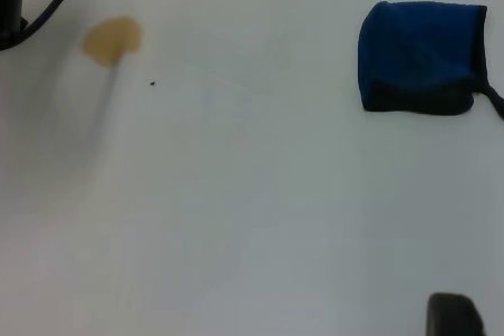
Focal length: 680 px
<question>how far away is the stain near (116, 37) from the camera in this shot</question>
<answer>63 cm</answer>
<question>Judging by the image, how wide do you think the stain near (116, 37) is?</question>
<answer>5 cm</answer>
